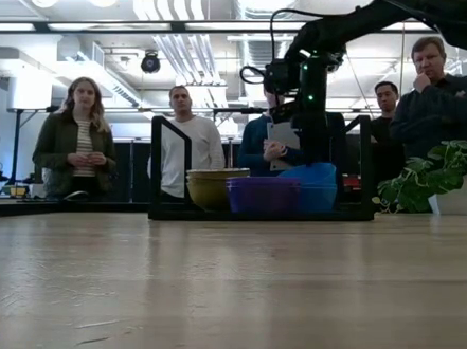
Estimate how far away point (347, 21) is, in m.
0.63
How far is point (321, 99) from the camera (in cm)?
67.6
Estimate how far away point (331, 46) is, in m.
0.67
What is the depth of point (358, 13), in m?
0.62
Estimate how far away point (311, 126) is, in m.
0.61
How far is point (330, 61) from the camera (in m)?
0.66
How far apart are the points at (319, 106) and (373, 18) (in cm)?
17.9
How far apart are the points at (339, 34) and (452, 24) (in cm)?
19.4
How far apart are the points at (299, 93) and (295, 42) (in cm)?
9.9
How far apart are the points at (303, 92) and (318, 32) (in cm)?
11.6
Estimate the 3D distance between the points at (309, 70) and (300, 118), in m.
0.12
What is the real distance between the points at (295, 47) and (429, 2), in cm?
24.1
